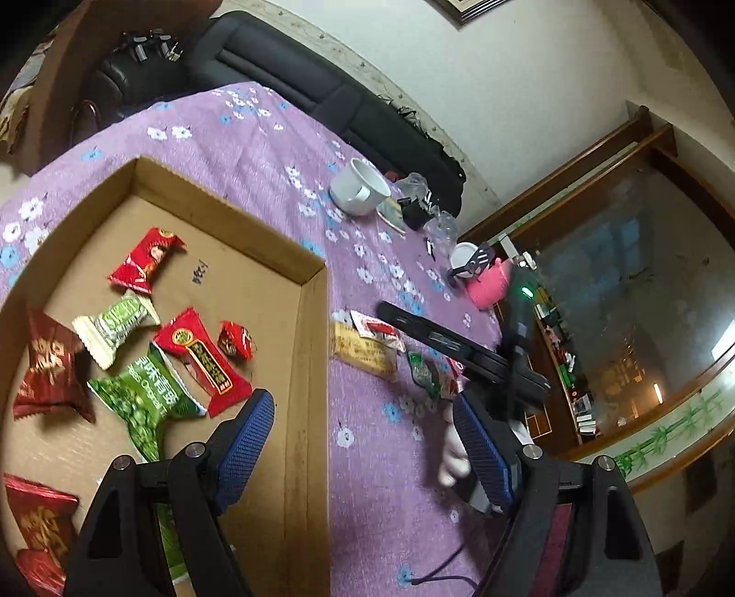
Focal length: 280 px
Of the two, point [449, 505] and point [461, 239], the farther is point [461, 239].
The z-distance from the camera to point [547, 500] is 4.9cm.
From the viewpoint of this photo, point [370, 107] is 115.9cm away.
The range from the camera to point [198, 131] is 24.8cm.
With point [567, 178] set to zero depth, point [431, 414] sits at -97.9cm.
